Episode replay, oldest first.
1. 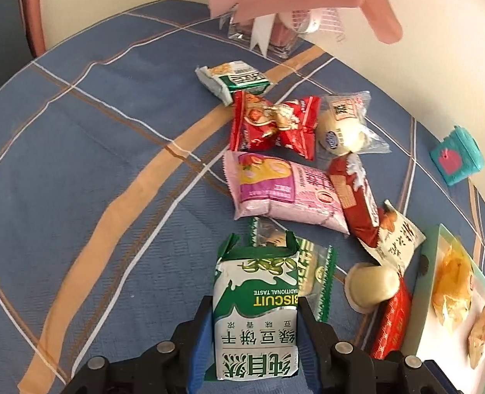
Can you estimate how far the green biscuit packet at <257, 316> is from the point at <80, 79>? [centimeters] 34.4
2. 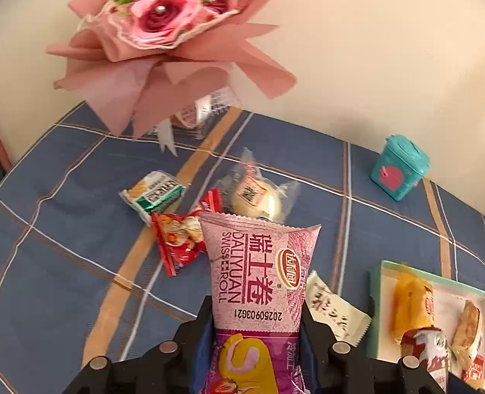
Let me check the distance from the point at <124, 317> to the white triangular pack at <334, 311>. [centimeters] 21.8
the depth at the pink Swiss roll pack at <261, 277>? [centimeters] 9.4
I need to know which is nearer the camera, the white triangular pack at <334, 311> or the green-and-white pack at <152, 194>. white triangular pack
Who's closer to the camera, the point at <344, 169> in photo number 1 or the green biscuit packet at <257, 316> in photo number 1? green biscuit packet at <257, 316> in photo number 1
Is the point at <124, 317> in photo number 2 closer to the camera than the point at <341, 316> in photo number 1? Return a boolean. False
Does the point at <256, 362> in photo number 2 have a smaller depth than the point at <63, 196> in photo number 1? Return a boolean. True
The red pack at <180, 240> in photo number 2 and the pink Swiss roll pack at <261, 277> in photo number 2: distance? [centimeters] 15.6
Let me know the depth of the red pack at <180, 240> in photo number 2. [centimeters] 23.3
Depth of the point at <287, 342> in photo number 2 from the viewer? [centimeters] 8.3
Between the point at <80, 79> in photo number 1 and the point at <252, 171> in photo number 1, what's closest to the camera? point at <252, 171> in photo number 1
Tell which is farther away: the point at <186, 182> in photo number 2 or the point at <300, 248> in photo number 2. point at <186, 182> in photo number 2
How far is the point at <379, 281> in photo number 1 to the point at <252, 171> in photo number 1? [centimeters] 13.2
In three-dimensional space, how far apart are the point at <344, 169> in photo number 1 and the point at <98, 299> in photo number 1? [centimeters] 21.3
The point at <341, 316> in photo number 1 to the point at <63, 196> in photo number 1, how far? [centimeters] 26.3
